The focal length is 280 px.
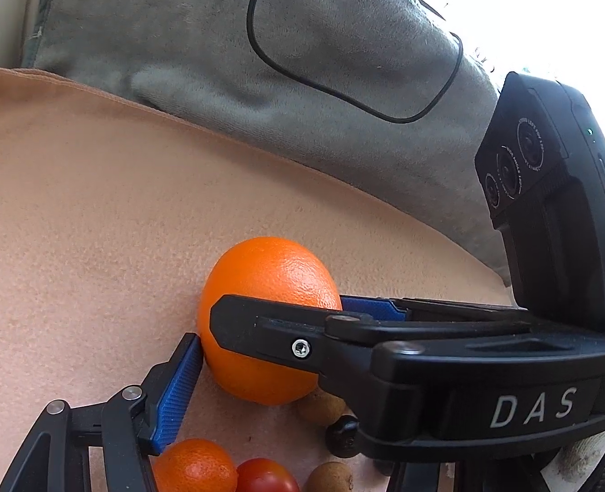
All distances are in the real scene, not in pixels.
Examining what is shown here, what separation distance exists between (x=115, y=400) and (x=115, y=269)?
3.15 inches

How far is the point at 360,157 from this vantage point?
0.713 feet

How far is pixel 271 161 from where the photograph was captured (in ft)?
0.759

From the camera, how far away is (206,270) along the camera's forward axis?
14.9 cm

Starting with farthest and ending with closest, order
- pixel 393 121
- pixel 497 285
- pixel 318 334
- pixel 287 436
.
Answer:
pixel 497 285 > pixel 393 121 > pixel 287 436 > pixel 318 334

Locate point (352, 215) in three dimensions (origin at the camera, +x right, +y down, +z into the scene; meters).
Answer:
(0.047, -0.028, 0.255)

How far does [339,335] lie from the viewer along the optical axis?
60 mm

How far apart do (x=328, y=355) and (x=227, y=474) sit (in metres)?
0.071

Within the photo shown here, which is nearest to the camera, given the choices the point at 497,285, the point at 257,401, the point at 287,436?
the point at 257,401

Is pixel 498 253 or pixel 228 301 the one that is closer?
pixel 228 301

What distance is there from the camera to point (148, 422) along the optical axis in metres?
0.054

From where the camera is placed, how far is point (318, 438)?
12.8 cm

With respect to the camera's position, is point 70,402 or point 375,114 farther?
point 375,114

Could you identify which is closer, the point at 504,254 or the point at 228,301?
the point at 228,301

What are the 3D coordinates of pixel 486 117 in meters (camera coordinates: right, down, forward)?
(0.171, -0.119, 0.194)

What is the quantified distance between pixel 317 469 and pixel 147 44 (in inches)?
11.82

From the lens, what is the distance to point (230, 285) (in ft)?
0.336

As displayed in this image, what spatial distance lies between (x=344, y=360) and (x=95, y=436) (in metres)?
0.070

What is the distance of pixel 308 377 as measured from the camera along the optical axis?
97 mm

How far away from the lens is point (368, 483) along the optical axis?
122 millimetres

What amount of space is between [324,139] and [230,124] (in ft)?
0.240

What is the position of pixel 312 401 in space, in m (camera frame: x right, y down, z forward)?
(0.006, 0.076, 0.123)
